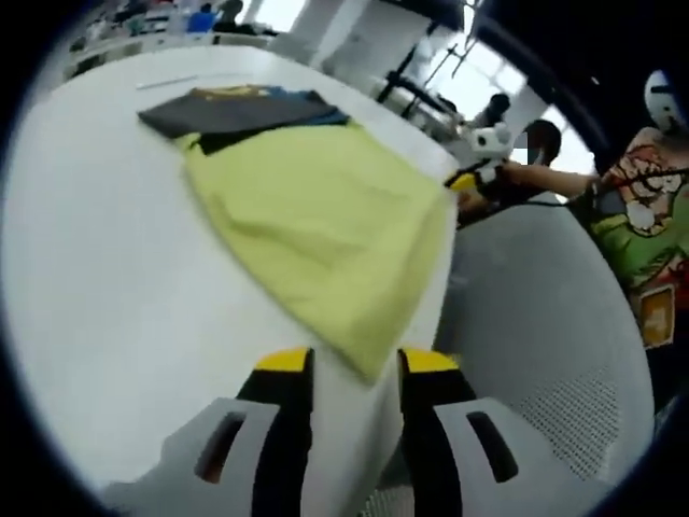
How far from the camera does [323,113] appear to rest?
1.109ft

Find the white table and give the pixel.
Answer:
(97,280)

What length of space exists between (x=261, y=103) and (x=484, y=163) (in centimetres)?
43.2

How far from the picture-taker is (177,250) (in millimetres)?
113

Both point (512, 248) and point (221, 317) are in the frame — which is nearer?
point (221, 317)

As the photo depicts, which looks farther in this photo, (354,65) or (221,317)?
(354,65)

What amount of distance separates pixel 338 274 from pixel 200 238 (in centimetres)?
10.1

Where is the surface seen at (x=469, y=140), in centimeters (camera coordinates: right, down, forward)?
(24.3, -23.4, 39.3)

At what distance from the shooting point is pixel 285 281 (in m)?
0.140

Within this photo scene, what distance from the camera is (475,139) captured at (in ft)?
1.256

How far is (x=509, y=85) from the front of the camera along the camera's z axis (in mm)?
2613

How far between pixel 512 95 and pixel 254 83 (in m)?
4.730

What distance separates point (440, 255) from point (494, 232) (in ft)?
0.275

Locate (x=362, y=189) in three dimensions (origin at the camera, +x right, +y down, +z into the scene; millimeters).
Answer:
(9, -71, 251)

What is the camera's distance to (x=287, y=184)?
196 millimetres

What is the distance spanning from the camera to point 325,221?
19.1cm

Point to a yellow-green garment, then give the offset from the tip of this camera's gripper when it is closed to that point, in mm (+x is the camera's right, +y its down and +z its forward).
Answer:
(323, 221), offset (-23, -76, 65)

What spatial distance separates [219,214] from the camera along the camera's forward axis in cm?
14.0

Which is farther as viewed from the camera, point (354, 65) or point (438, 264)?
point (354, 65)
